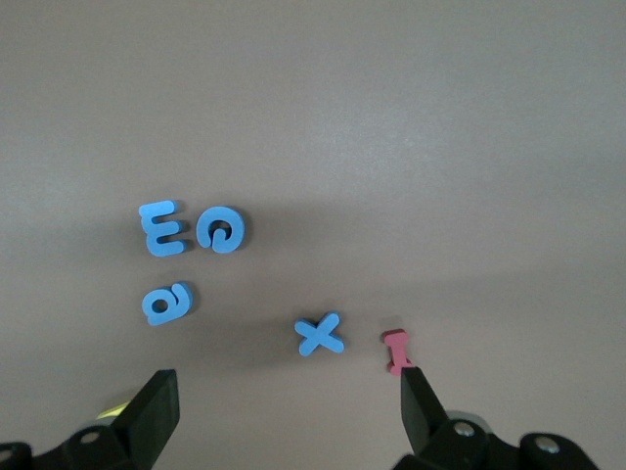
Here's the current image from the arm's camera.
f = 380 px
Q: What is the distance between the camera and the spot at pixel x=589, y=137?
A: 25.5 cm
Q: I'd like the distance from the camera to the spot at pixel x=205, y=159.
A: 25.5 cm
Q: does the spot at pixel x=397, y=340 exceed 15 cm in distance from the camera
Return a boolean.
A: true
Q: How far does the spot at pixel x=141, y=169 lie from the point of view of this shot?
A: 25.5 cm
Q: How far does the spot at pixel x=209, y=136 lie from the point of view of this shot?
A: 25.3 cm
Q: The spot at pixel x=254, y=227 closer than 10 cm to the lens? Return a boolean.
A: false
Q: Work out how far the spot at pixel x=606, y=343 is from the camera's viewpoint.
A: 27.4 cm
